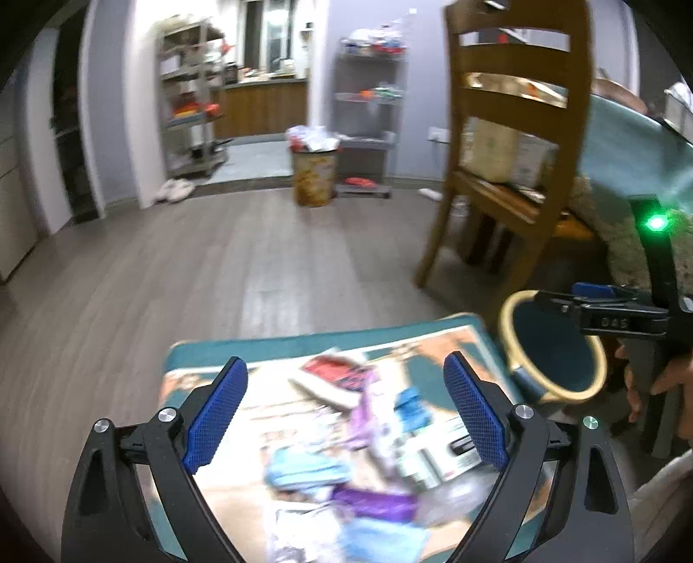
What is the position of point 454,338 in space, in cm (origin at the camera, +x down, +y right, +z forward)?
(8.4, 17.4, 40.2)

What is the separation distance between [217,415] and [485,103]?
64.3 centimetres

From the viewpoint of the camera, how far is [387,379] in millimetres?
348

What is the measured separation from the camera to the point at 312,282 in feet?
2.805

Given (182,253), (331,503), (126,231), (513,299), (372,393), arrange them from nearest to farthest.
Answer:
(331,503), (372,393), (513,299), (182,253), (126,231)

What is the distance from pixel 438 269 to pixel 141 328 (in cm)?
104.4

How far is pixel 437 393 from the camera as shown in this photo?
1.088 feet

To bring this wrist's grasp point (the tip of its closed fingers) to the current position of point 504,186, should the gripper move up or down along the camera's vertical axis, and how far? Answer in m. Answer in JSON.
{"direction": "up", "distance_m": 0.265}

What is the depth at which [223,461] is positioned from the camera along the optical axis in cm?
23.6

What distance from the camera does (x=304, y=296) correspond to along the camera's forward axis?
31.53 inches

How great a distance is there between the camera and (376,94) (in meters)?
1.049

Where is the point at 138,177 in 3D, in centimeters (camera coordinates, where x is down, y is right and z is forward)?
(-67.6, -130.4, 117.6)

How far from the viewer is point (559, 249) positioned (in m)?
0.414

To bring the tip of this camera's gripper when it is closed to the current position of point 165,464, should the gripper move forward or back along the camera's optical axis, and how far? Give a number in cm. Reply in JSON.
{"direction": "back", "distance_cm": 8.3}

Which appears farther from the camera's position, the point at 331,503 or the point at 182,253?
the point at 182,253

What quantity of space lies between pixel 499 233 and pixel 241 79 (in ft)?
10.946

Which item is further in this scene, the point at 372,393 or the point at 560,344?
the point at 560,344

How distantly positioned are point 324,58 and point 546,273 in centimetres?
153.7

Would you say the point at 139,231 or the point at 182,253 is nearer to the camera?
the point at 182,253

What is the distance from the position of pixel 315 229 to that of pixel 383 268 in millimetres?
369

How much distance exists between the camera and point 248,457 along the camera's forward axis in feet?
0.813

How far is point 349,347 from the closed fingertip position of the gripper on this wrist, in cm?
25.9

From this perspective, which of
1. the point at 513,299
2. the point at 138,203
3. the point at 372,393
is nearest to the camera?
the point at 372,393

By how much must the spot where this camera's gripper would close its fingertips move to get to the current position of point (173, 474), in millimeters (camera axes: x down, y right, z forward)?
(15, -46, -85)

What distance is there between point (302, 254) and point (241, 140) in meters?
2.611

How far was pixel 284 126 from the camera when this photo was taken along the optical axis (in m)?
2.683

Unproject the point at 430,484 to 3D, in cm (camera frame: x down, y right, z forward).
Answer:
(18.5, 7.8, 18.8)
